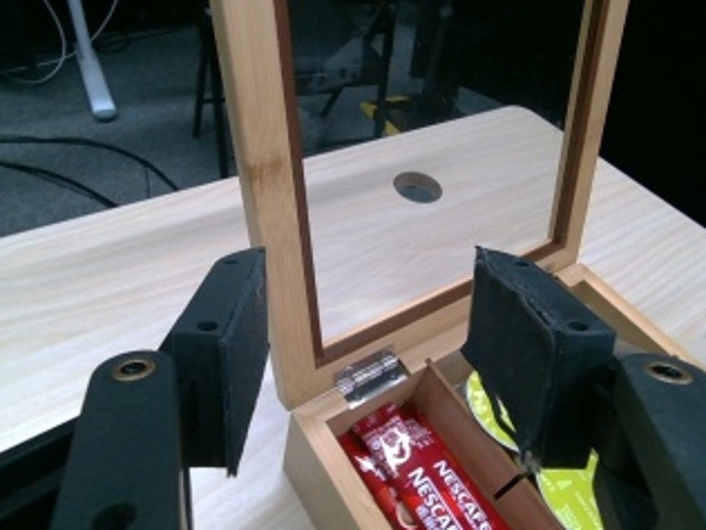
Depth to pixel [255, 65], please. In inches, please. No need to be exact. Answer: 6 inches
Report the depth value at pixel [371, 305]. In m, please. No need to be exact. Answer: 0.25 metres
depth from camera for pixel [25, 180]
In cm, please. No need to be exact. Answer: 129 centimetres
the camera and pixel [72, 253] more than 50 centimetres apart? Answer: no
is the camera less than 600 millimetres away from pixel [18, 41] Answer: no
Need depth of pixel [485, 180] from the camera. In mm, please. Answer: 271 millimetres
